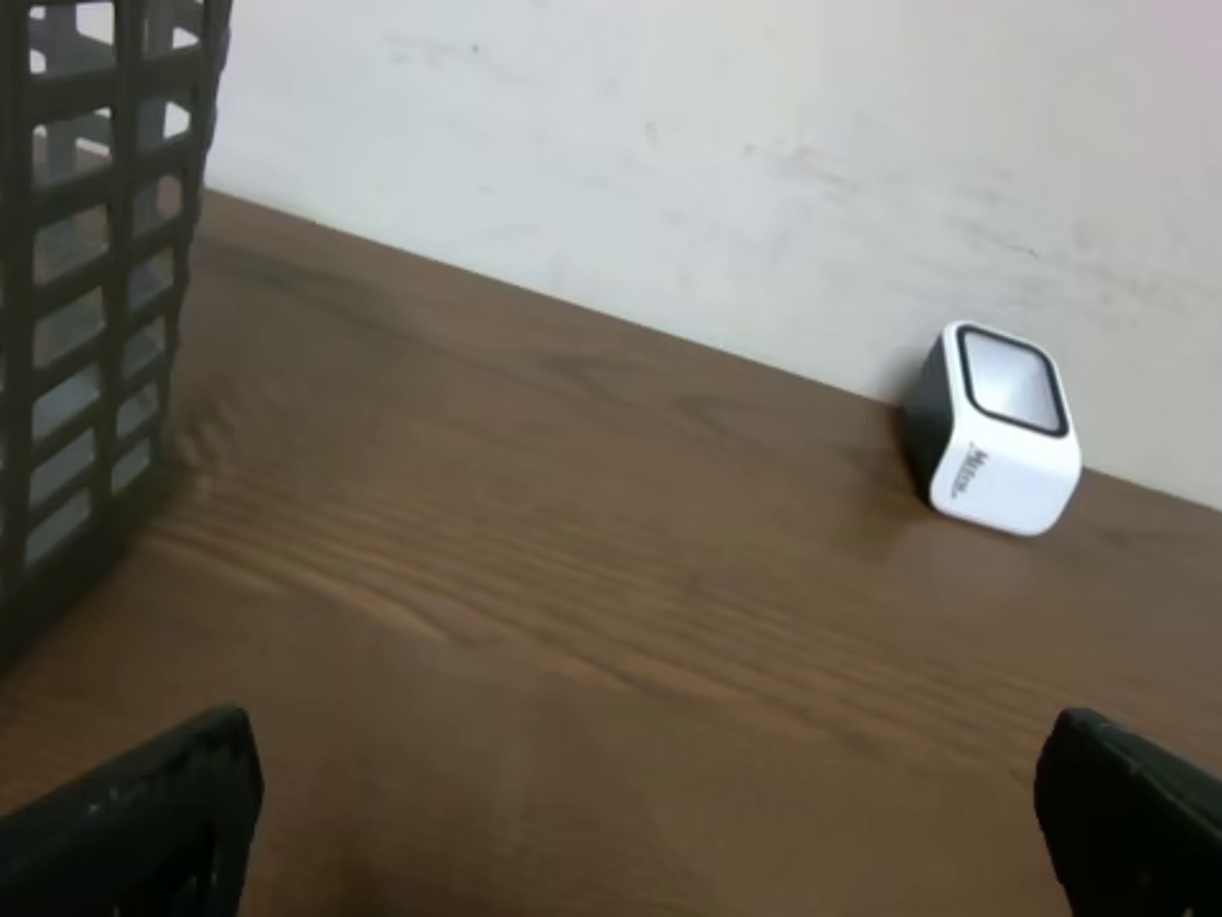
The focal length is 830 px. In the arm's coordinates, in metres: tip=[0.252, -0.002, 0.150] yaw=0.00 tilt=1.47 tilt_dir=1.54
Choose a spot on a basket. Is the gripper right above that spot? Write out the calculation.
Basket: pixel (16, 110)
Where the gripper would land: below the picture
Gap right in the picture ≈ -0.132 m
Gap up in the picture ≈ 0.105 m
Picture right, in the arm's axes = (cos(yaw), sin(yaw)) = (cos(0.00), sin(0.00)) = (1.000, 0.000)
Picture up, in the arm's axes = (-sin(yaw), cos(yaw)) = (0.000, 1.000)
Move = gap right · picture right + gap up · picture up = -0.132 · (1.000, 0.000) + 0.105 · (0.000, 1.000) = (-0.132, 0.105) m
Goal = tip + move = (0.252, -0.002) + (-0.132, 0.105) = (0.120, 0.103) m
Distance to move = √((-0.132)² + 0.105²) = 0.169 m
Lined up (within 0.02 m)? 0.169 ≥ 0.02, so no
